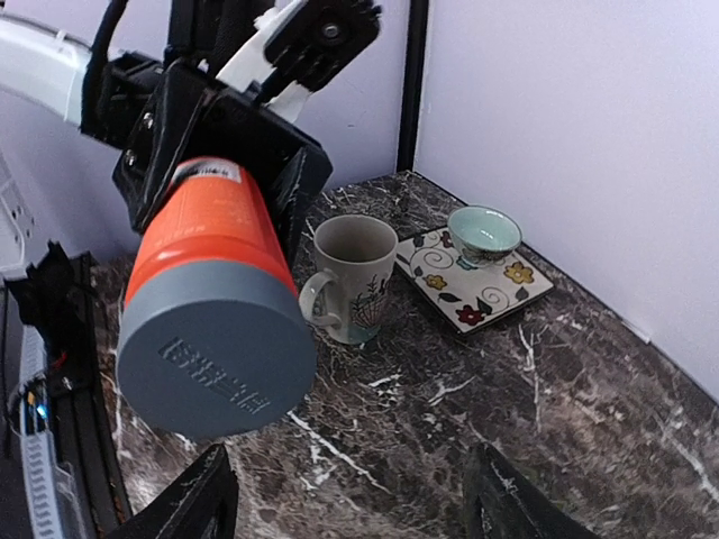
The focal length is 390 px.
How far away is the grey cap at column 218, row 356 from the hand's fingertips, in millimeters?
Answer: about 46 millimeters
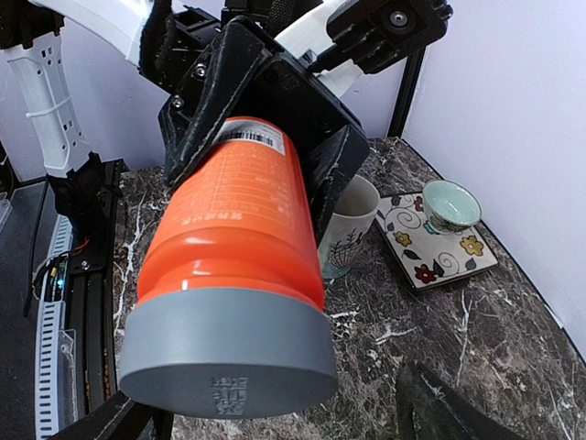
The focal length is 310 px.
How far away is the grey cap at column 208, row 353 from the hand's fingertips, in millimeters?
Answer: about 57 millimeters
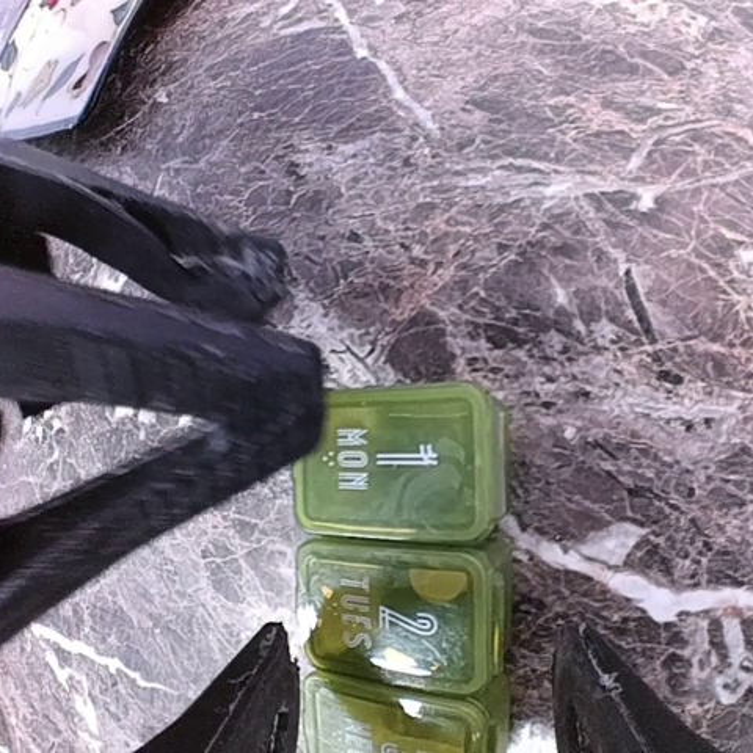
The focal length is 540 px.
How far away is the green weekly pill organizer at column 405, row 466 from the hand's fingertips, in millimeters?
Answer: about 36 millimeters
